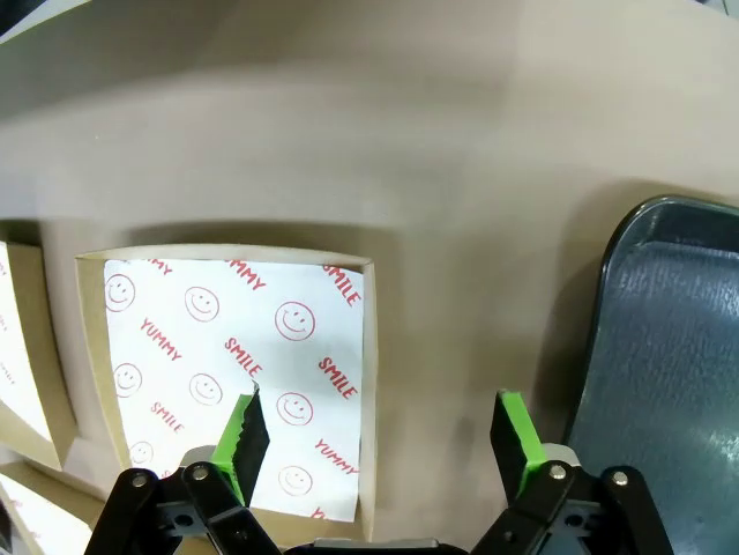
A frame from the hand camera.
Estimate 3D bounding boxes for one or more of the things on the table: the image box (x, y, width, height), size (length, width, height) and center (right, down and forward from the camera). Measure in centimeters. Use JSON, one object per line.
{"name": "brown cardboard box", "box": [76, 244, 302, 302], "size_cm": [16.6, 14.4, 1.8], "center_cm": [-7.0, 6.8, 18.4]}

